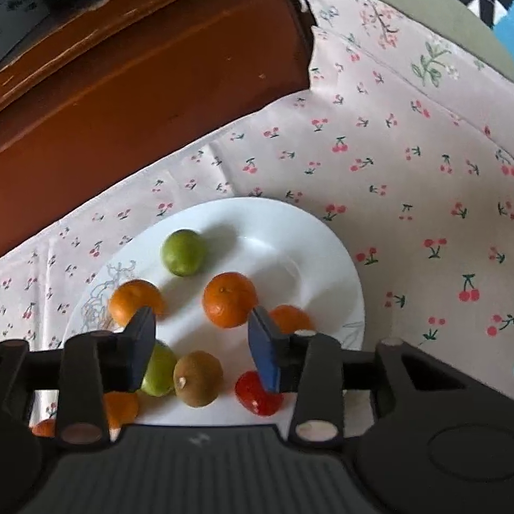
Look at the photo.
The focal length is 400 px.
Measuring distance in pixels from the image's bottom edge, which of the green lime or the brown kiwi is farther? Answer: the green lime
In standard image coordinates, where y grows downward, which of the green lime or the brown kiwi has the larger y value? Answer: the brown kiwi
